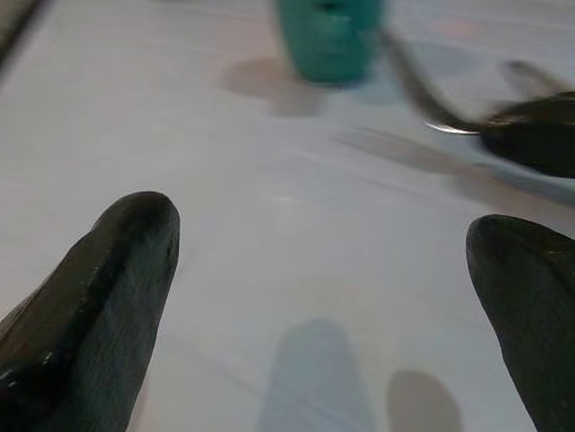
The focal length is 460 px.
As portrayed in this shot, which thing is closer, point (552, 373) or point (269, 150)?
point (552, 373)

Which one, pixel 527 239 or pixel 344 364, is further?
pixel 344 364

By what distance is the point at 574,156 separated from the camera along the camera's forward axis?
0.561ft

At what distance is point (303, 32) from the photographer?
0.875 ft

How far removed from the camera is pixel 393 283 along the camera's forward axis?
157 millimetres

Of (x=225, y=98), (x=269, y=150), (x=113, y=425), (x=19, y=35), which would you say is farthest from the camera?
(x=19, y=35)

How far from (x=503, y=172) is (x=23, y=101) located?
28.7cm

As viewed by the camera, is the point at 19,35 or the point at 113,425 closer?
the point at 113,425

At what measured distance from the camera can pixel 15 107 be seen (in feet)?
0.921

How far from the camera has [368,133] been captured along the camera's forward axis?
0.240 meters

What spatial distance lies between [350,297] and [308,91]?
0.554ft

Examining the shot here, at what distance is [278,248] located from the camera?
6.78 inches

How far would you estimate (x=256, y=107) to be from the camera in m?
0.269

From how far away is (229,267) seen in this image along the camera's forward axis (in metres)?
0.165

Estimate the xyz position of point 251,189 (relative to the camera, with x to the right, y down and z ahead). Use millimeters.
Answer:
(-16, -12, 203)

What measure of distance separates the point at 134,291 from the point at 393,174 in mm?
157

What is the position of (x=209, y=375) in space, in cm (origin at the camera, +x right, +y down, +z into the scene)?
(-2.2, 4.6, 13.1)

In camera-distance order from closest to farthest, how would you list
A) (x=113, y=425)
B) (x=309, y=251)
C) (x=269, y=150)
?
(x=113, y=425), (x=309, y=251), (x=269, y=150)

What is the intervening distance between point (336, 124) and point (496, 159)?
85 millimetres

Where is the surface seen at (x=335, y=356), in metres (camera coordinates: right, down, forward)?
(0.014, 0.042, 0.136)

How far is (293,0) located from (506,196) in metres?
0.167

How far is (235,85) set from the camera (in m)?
0.297

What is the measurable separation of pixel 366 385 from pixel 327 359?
0.014m
